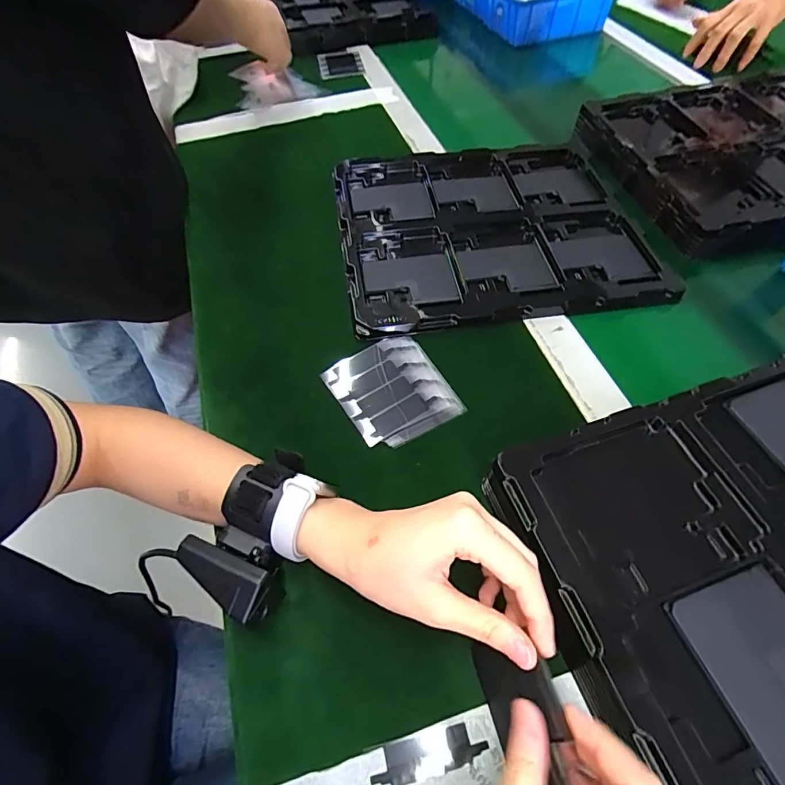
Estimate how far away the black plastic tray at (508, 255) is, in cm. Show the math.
Opposite edges: (351, 319), (681, 279)
Physical size: about 36.9 cm
Size in pixels = sqrt((681 - 351)^2 + (319 - 279)^2) = 332 px
Focal length: about 440 px
Distance = focal length * physical size / size in pixels = 440 * 36.9 / 332 = 48.9 cm
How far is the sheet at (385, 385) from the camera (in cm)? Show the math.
Opposite edges: (362, 349), (422, 435)
Physical size: about 9.1 cm
Size in pixels = sqrt((422 - 362)^2 + (435 - 349)^2) = 105 px
Distance = focal length * physical size / size in pixels = 440 * 9.1 / 105 = 38.1 cm
